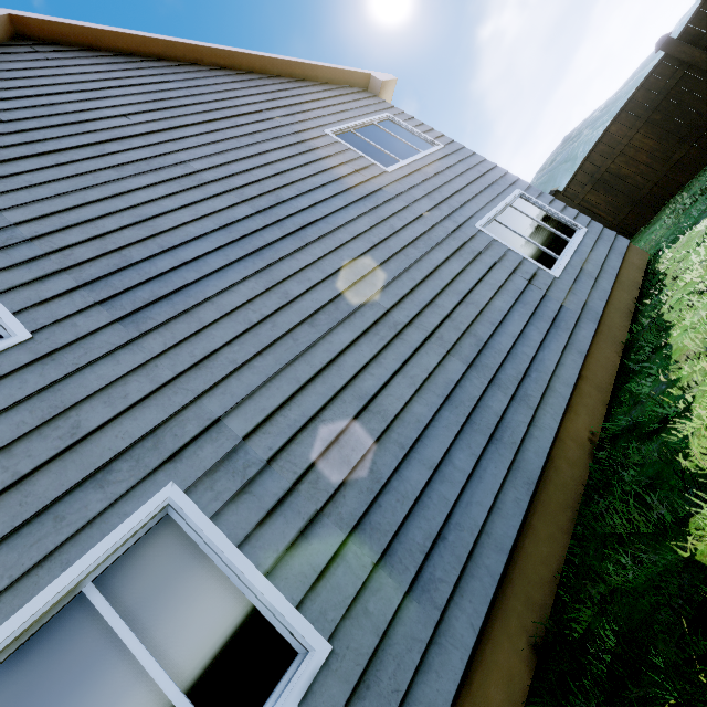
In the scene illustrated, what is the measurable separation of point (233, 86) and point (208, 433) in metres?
6.29

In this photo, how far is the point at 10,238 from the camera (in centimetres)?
315

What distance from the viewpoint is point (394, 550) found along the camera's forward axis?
2414 millimetres

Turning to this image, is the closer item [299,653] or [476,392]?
[299,653]

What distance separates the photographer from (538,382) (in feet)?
12.0

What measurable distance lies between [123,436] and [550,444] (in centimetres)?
349

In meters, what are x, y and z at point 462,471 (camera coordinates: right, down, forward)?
(0.88, 0.96, 2.87)

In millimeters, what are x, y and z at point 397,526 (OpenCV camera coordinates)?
(308, 1222, 2498)

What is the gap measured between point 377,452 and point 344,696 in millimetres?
1414

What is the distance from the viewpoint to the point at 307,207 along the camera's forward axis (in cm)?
453

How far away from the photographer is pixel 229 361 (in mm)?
2949

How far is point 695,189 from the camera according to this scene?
6699mm

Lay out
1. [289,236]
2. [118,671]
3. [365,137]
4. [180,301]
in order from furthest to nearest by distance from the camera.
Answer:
[365,137], [289,236], [180,301], [118,671]

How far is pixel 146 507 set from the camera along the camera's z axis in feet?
7.24

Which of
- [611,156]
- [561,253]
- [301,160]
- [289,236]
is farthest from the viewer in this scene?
[611,156]

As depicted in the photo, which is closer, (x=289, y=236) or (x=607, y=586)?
(x=607, y=586)

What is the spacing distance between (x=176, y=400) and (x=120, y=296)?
118 cm

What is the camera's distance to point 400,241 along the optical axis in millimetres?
4566

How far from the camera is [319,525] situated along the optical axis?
2395mm

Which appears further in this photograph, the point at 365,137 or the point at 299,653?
the point at 365,137

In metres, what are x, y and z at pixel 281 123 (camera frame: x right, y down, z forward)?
(-1.17, -3.71, 5.70)

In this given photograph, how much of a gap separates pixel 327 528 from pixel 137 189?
4.07 m

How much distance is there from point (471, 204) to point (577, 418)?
3.69m
